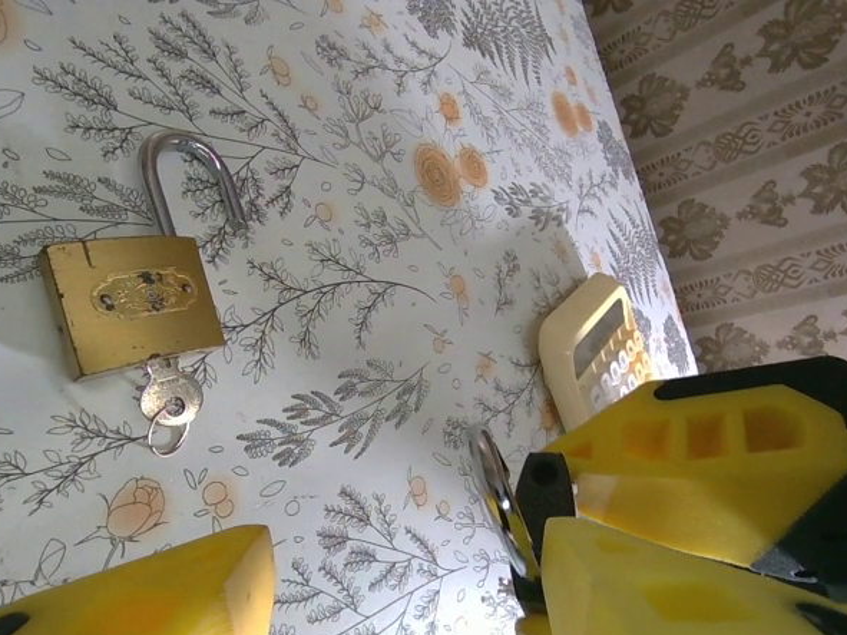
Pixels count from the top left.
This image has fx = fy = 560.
**If you cut the photo in half but wanted to keep the tiny silver key at (165, 402), which half would you keep, right or left?**
Left.

**If the wrist camera were remounted upside down, on which side of the gripper would the brass padlock at (132, 306) show up in its photos, right or left?**
Right.

**If you read the image row by row starting at the bottom edge, which of the brass padlock at (132, 306) or the tiny silver key at (165, 402) comes up first?**
The tiny silver key.

